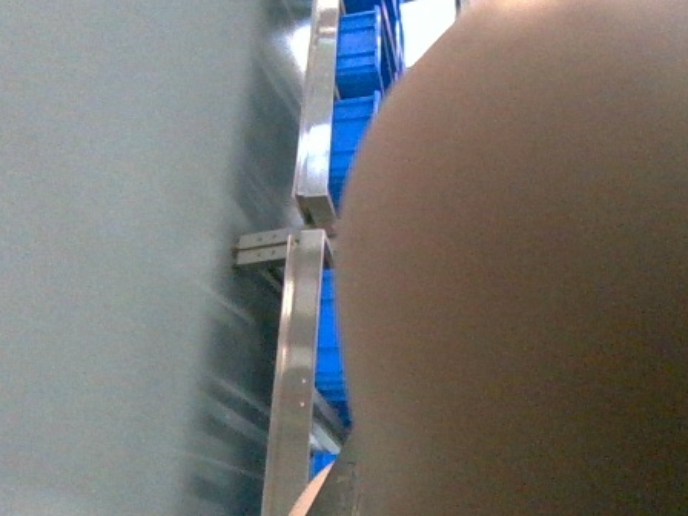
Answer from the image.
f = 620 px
Q: What's the depth of the point at (450, 88) in this frame?
A: around 2.4 in
Q: What's the as-the-crow-flies distance from the point at (595, 292) to the point at (478, 17)?
A: around 1.2 in
Q: What's the z-distance of the point at (595, 292) from the camera?
A: around 2.1 in
Q: Give me the depth of the point at (478, 17).
A: around 2.5 in
Q: Between the point at (450, 88) and the point at (519, 229), what's the distance?
A: around 0.6 in
Q: So how far away from us is the point at (512, 314) in this picture?
A: around 2.2 in
